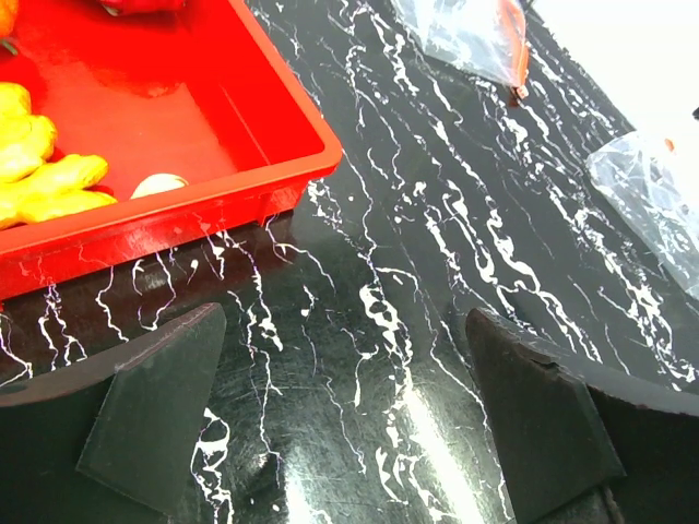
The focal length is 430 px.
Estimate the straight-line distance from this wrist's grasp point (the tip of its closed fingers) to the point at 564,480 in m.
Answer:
0.083

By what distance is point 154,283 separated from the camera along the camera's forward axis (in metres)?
0.301

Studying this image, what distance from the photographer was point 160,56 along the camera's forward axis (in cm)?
40.1

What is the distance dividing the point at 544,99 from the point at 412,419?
516 mm

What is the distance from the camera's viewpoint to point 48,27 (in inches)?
14.63

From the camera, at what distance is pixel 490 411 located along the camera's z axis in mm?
126

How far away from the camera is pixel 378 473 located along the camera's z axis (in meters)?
0.290

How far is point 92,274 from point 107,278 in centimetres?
1.0

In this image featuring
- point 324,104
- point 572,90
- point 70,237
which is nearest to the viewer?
point 70,237

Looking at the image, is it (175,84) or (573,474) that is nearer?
(573,474)

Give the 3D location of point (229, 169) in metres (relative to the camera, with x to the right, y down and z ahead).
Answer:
(-0.104, -0.083, 0.364)

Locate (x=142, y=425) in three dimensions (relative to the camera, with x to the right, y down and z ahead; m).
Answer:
(-0.045, 0.035, 0.092)

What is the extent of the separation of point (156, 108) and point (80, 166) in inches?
4.17

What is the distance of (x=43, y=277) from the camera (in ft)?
0.860

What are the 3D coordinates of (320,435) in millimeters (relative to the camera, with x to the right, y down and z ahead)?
(-21, 115, 289)

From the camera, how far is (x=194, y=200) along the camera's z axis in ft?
0.834

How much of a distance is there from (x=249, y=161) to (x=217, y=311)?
0.856ft

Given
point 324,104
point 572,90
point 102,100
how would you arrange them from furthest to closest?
point 572,90 → point 324,104 → point 102,100

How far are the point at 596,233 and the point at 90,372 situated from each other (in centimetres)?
54.3

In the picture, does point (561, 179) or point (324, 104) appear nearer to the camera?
point (324, 104)

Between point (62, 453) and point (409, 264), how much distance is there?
1.093 feet

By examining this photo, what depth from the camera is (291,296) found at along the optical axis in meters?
0.331

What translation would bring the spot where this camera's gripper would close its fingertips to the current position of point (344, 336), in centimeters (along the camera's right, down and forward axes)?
(-0.3, 3.5, 18.1)

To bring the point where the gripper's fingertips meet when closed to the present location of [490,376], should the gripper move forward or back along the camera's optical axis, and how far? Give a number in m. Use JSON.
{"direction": "back", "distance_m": 0.023}

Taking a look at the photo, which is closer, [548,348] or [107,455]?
[107,455]

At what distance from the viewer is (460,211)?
0.440 m

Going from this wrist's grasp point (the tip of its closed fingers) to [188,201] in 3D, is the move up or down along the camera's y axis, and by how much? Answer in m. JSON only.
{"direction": "up", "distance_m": 0.058}
